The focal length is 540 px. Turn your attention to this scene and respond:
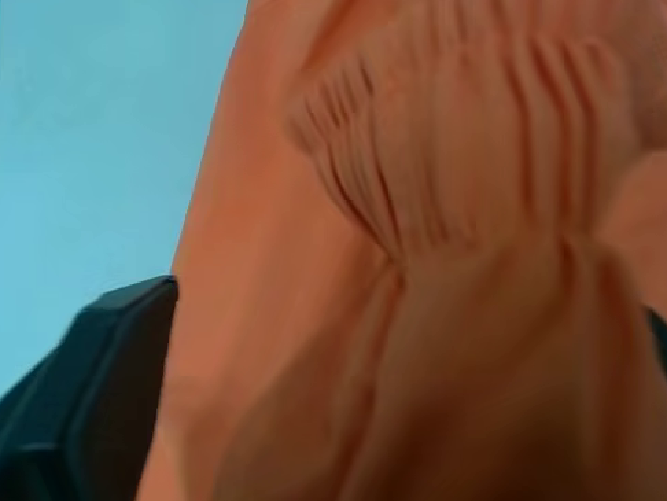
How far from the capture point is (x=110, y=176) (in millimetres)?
303

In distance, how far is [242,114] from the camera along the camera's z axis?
21.2cm

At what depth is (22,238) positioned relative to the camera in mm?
298

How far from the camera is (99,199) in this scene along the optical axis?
29.9cm

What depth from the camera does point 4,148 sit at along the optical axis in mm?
321

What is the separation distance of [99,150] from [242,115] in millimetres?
141

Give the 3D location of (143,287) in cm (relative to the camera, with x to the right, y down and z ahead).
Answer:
(-3.3, 0.6, 9.2)

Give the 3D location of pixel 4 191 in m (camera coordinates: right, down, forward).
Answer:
(-0.197, -0.036, 0.311)

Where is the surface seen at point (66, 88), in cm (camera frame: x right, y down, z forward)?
(-16.6, -10.1, 32.8)

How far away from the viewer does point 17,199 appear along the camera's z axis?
307 mm

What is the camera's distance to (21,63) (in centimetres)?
34.1

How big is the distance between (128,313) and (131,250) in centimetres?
22.2

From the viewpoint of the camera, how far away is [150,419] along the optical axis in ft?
0.271

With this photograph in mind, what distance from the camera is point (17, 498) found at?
5.9 cm

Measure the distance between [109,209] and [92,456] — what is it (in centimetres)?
25.5
